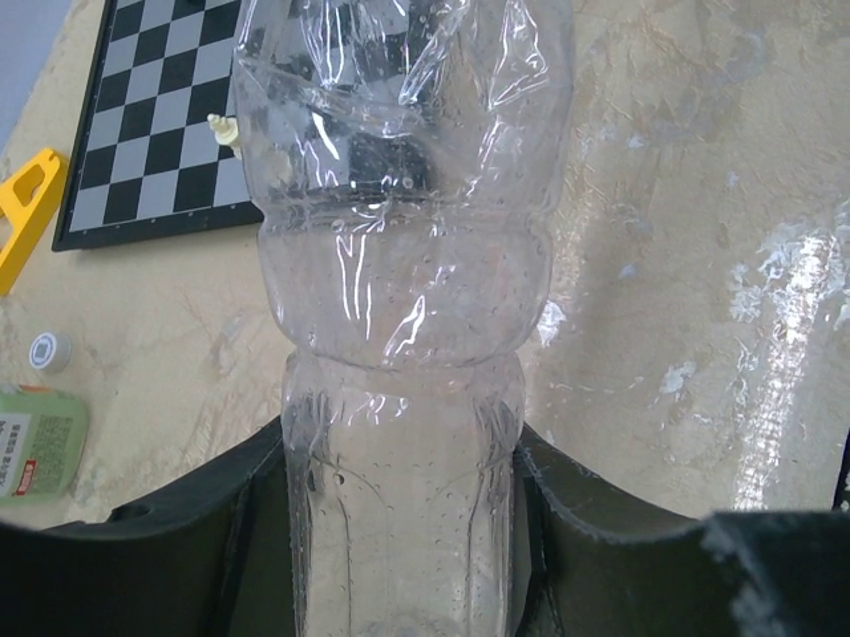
Operator: Would the chessboard at column 152, row 175 be left of centre in a horizontally flipped copy of this image?
Robot: no
Operator: Would it be wrong to say the white cap at column 51, row 348 is in the right half of the picture?
Robot: yes
Operator: Which way should the camera turn, left or right, for the white label at column 13, row 424 to still be visible after whatever is at the centre of the current view has left the frame?
Robot: left
